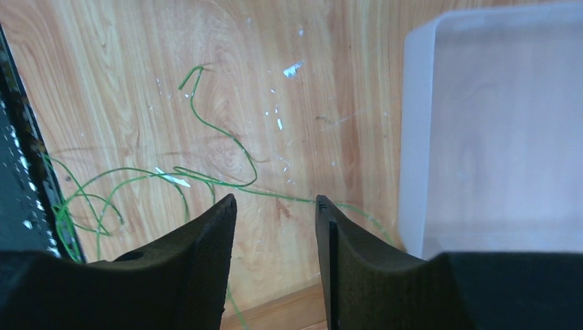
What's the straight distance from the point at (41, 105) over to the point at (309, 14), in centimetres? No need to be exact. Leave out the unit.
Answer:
24
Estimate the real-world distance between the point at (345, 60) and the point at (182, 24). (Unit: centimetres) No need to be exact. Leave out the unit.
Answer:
13
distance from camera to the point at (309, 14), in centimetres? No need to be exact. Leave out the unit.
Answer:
22
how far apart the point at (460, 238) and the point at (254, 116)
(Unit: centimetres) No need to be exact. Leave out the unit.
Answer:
20
